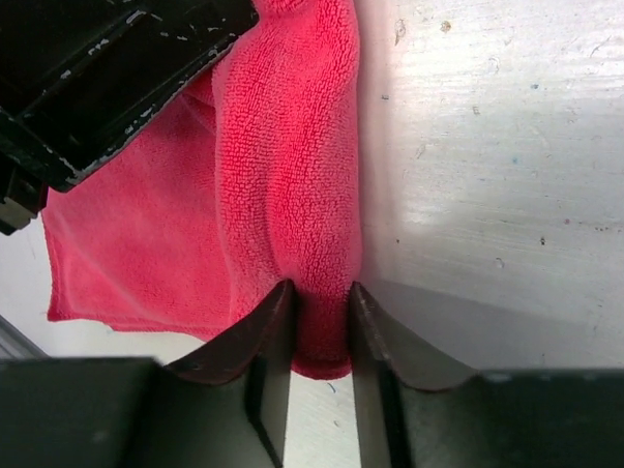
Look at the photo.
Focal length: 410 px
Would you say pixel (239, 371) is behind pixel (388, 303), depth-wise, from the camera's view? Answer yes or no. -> no
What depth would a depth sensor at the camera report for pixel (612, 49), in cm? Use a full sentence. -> Pixel (612, 49) is at a depth of 9.5cm.
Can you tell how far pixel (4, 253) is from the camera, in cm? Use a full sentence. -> From the lens, pixel (4, 253) is about 44.8cm away.
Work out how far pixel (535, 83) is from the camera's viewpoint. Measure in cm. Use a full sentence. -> Relative to the camera, pixel (535, 83) sits at a depth of 10.7cm.
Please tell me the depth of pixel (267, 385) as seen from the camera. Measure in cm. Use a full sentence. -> The estimated depth of pixel (267, 385) from the camera is 7.9cm.
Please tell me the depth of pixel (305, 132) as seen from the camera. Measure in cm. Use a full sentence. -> From the viewpoint of this photo, pixel (305, 132) is 13.0cm away.
